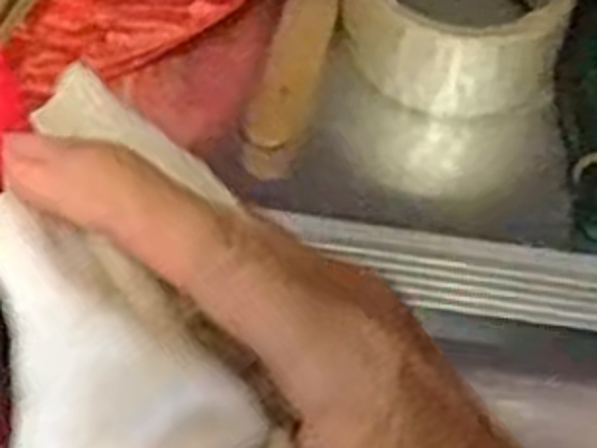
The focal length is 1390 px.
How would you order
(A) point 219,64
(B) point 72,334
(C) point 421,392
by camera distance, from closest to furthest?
(B) point 72,334, (C) point 421,392, (A) point 219,64

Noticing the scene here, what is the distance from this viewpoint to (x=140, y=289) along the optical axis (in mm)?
271

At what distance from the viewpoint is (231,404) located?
0.269m

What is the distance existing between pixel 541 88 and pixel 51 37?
18.2 cm

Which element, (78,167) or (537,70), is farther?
(537,70)

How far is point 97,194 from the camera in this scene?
25.8 centimetres

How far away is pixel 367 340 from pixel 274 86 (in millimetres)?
246

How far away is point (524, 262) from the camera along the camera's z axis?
0.500 meters

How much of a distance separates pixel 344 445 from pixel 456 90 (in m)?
0.254

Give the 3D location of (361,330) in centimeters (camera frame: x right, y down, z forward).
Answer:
(1.3, 2.1, 27.9)

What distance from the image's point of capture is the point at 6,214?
259 mm

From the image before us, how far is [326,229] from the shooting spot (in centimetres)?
49.7

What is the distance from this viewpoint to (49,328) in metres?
0.255

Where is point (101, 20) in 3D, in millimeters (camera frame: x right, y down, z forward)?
(-71, -74, 501)

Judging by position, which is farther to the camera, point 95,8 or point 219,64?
point 219,64

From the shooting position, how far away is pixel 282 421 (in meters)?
0.283

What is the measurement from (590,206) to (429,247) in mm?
64

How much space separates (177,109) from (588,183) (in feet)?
0.524

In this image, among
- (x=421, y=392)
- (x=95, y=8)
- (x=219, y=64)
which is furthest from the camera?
(x=219, y=64)

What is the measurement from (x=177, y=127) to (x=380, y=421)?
11.19 inches

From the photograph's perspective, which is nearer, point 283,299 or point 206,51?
point 283,299

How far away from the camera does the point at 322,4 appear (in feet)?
1.738

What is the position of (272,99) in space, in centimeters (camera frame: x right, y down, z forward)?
(-1.0, -4.6, 51.0)
